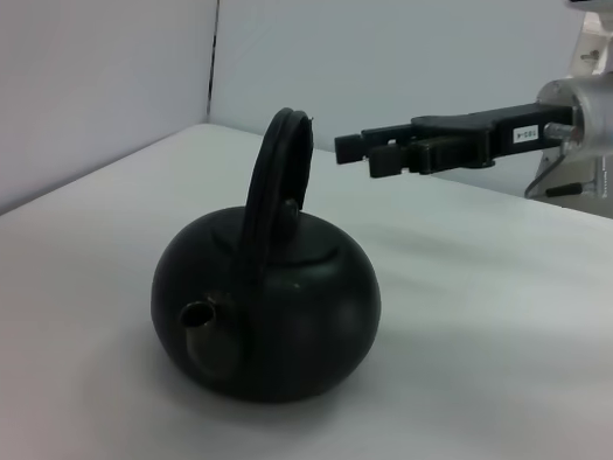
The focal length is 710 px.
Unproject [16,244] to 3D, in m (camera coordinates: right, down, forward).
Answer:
(-0.218, 0.011, 0.535)

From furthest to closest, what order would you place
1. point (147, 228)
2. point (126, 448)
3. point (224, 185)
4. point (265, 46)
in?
point (265, 46) > point (224, 185) > point (147, 228) > point (126, 448)

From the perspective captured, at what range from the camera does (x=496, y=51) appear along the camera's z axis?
2.517 ft

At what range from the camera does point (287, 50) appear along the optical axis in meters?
0.834

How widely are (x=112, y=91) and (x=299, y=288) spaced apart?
1.287ft

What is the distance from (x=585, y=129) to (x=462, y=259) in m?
0.226

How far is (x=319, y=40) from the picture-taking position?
818 mm

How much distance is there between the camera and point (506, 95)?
0.781 metres

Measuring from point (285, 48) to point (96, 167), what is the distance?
0.897 feet

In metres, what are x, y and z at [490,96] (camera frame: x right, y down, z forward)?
(0.202, -0.147, 0.786)

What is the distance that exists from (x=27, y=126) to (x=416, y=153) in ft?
1.112

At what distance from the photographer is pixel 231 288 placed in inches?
14.75

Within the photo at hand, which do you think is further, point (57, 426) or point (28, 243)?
point (28, 243)

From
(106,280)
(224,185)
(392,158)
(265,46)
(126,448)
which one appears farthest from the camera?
(265,46)

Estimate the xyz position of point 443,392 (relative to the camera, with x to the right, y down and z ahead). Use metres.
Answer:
(0.085, 0.101, 0.445)

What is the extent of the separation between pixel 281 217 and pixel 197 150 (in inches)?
16.36

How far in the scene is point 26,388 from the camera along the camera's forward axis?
391mm

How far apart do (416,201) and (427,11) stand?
0.683ft

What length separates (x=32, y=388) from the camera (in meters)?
0.392

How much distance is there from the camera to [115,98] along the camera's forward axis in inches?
27.22

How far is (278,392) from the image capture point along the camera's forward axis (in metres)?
0.391

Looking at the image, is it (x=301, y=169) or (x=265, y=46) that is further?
(x=265, y=46)

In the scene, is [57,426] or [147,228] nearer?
[57,426]
